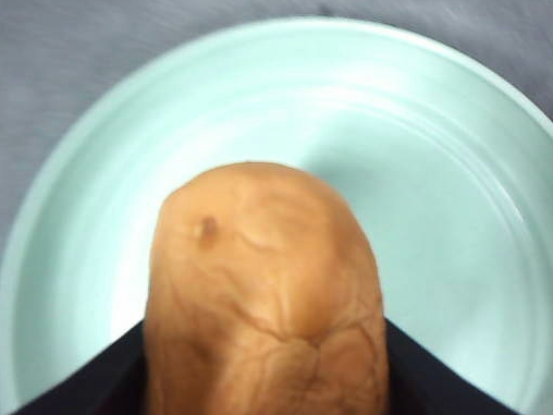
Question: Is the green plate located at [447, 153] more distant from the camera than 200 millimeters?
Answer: no

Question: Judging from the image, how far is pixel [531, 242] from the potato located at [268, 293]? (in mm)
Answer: ~119 millimeters

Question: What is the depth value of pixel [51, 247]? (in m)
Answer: ~0.173 meters

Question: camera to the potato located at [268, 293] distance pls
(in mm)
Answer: ~84 millimeters

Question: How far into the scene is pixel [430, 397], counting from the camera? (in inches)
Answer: ~3.2 inches

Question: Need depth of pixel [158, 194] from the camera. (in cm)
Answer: ~18.1 centimeters

